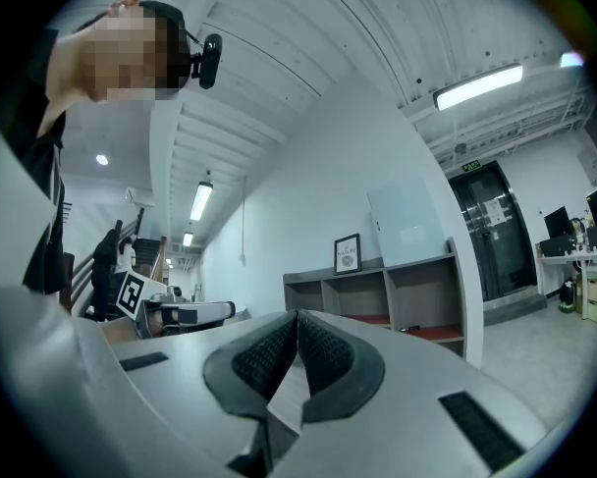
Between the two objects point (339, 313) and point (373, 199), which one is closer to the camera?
point (373, 199)

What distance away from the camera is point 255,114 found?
1.145 m

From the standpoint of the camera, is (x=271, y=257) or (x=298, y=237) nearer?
(x=298, y=237)

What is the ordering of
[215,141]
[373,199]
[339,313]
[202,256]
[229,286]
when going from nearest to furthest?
[373,199] < [339,313] < [215,141] < [229,286] < [202,256]

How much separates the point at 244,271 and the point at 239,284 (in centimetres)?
23.2

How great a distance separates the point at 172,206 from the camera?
250.8 centimetres

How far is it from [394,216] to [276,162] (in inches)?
54.14

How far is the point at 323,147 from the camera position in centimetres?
101.5

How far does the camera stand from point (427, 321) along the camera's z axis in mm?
441

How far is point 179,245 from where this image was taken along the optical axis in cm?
388.3

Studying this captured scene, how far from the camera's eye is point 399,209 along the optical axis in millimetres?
509

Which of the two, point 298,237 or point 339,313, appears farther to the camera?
point 298,237

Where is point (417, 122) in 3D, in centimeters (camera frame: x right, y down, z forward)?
(144.8, -143.2, 121.9)

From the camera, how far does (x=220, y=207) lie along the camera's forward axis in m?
2.850

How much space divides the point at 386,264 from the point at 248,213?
1.687 metres

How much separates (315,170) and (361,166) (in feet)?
1.235

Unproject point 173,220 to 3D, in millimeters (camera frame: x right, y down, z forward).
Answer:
(-3061, -458, 2995)

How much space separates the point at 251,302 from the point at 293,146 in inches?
65.83

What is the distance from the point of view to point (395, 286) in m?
0.557

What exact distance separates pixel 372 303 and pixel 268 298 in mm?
933

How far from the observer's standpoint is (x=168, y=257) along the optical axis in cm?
393.0

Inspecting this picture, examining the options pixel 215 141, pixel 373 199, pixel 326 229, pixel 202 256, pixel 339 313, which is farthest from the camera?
pixel 202 256

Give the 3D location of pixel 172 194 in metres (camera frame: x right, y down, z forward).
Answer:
(-2.335, -0.818, 2.208)
